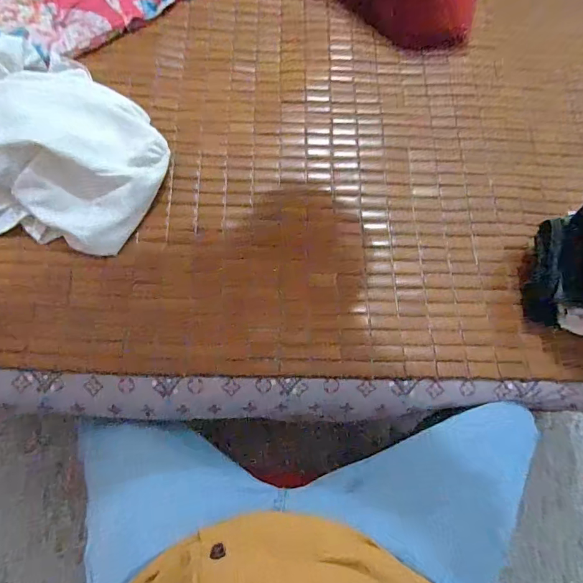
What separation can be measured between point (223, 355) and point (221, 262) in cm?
14.2

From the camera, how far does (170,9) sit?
2.551ft

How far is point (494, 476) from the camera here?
49.9 centimetres

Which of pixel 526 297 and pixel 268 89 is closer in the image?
pixel 526 297

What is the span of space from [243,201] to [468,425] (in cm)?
43.9

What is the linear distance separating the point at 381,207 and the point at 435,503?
421mm

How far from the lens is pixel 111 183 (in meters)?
0.584

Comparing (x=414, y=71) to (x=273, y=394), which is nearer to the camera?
(x=273, y=394)

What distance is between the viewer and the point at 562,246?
603 millimetres

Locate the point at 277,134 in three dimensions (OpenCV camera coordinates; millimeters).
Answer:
(-25, -252, 711)

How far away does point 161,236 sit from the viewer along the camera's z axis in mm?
623

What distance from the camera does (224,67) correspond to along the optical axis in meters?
0.769

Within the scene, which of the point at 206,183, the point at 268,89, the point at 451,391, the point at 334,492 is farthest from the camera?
the point at 268,89

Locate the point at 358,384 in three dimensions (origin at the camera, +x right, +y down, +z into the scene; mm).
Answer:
(88, 126, 564)

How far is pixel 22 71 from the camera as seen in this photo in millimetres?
661

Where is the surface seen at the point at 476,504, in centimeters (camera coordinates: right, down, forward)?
(20.7, 24.2, 47.9)

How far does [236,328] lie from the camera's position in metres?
0.577

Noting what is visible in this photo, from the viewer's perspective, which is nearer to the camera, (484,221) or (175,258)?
(175,258)

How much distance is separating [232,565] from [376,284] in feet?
1.348

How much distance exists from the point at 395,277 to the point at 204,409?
1.078 ft

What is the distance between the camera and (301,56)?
0.781m

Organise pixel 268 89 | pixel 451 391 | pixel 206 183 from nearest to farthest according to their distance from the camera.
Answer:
pixel 451 391 < pixel 206 183 < pixel 268 89

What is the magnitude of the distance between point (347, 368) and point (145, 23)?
679 millimetres
